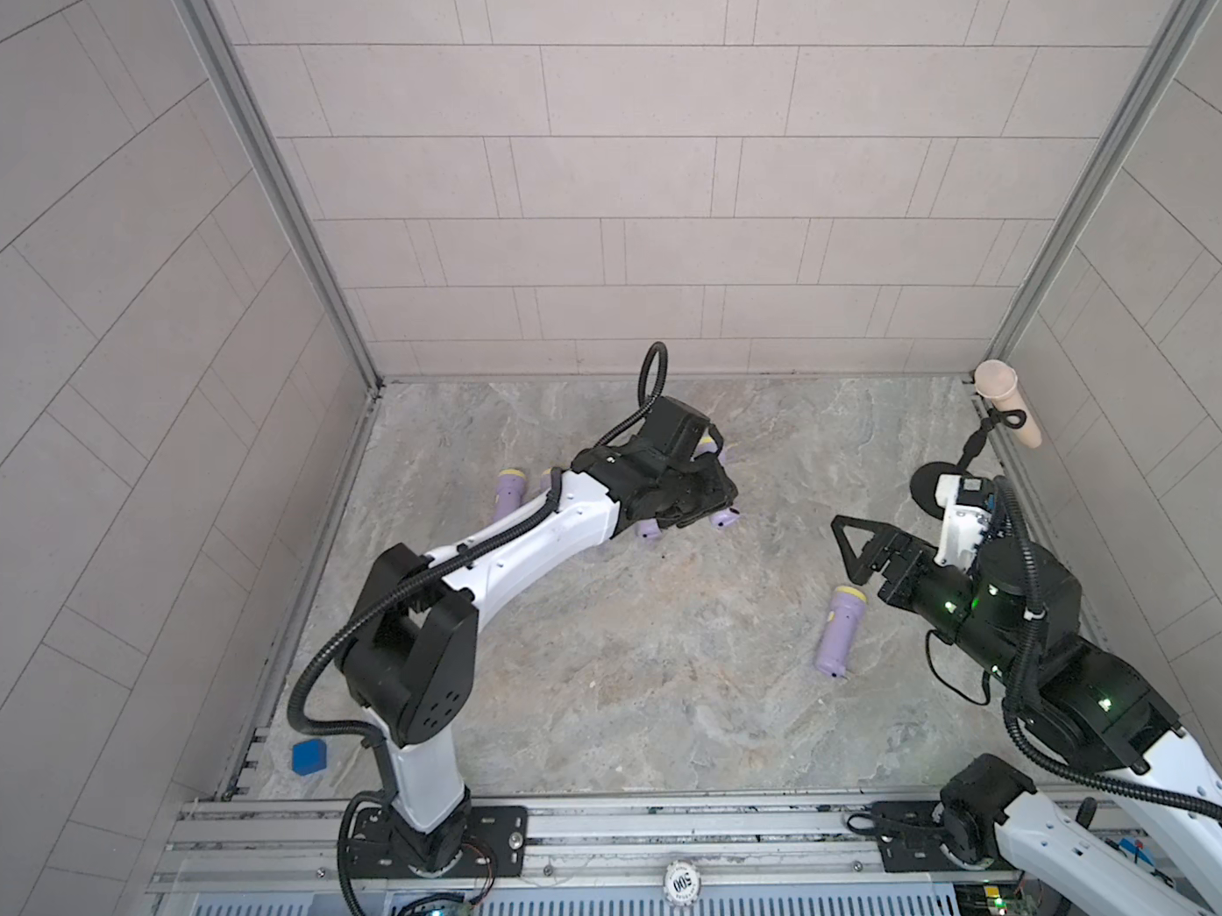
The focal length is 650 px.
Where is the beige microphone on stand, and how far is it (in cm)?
(996, 379), 82.3 cm
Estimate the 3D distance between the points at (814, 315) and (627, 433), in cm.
39.3
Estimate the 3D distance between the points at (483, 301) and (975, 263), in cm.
83.0
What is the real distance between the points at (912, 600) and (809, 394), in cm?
62.6
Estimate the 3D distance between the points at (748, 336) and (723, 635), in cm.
54.5
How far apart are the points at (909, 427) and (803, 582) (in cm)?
37.4
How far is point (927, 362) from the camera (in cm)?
123.3
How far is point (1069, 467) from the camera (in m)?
1.02
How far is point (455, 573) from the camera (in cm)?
47.9
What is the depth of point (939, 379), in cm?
121.6
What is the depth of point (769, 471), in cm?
107.9
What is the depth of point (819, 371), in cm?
125.3
